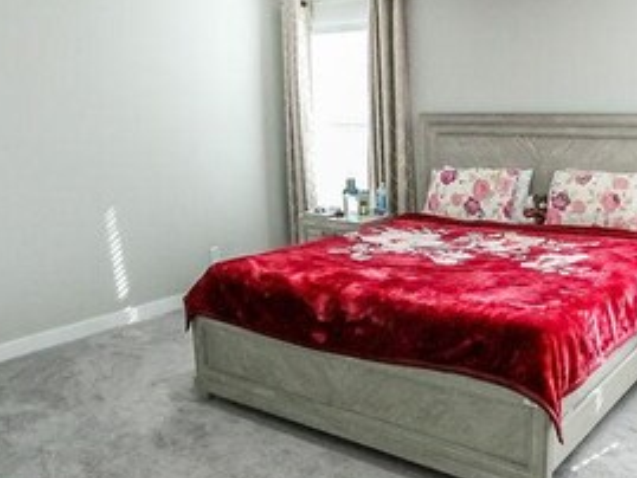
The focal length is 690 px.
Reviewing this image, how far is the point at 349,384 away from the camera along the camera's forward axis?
2915 mm

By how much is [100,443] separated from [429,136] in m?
2.93

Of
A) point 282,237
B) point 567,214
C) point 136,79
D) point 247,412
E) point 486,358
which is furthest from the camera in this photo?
point 282,237

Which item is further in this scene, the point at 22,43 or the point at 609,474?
the point at 22,43

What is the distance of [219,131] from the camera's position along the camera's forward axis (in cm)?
543

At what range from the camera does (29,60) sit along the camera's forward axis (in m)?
4.36

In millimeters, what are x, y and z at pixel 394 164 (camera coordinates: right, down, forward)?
(582, -547, 5098)

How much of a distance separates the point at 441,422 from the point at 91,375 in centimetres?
223

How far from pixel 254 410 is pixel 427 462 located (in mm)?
1052

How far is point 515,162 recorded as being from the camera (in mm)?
4433

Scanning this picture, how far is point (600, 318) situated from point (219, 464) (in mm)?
1683

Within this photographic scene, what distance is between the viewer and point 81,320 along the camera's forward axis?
4.76 metres

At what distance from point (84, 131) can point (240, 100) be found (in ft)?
4.30

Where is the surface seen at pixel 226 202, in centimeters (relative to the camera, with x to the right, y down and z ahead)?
(-68, -28, 557)

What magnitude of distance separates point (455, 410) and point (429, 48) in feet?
9.99

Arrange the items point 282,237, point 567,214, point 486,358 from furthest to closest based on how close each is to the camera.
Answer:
point 282,237 > point 567,214 > point 486,358

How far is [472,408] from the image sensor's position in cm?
252

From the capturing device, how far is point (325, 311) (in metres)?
2.94

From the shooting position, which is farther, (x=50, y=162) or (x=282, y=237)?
(x=282, y=237)

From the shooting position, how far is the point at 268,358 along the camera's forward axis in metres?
3.23

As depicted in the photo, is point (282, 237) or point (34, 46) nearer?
point (34, 46)

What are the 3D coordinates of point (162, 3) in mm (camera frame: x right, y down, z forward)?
(-1023, -1594, 4955)

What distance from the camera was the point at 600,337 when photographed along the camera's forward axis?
8.59 ft
